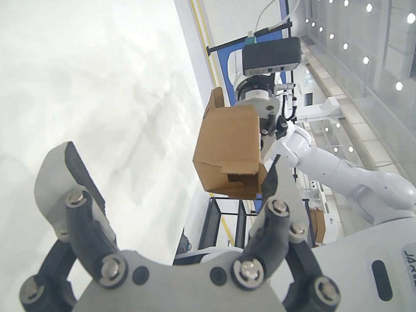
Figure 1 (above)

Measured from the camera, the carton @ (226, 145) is 224 millimeters away.
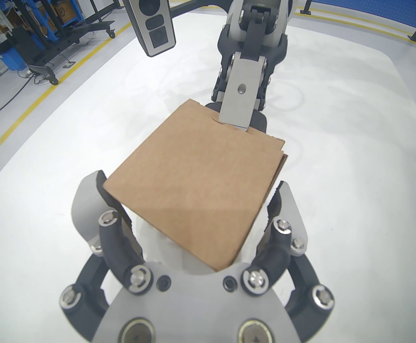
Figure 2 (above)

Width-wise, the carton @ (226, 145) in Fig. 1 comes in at 81 millimeters.
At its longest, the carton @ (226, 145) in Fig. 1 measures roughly 136 millimeters.
